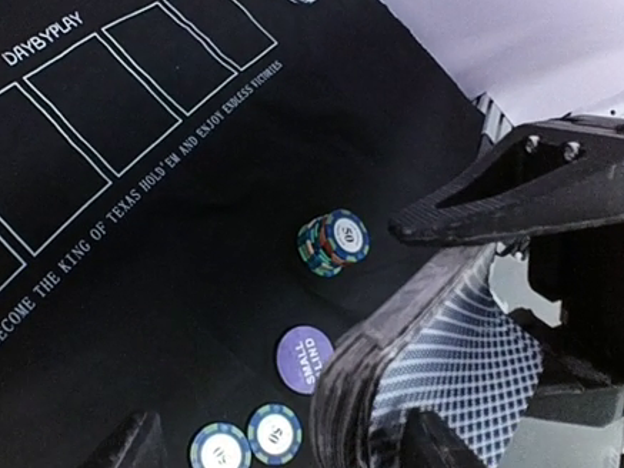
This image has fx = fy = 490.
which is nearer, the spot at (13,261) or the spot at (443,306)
Of the two, the spot at (13,261) and the spot at (443,306), the one nearest the camera is the spot at (443,306).
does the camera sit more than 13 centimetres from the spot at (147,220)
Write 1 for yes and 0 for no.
1
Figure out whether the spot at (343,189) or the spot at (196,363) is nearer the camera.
Between the spot at (196,363) and the spot at (343,189), the one that comes first in depth is the spot at (196,363).
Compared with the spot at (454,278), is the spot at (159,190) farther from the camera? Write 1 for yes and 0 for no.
1
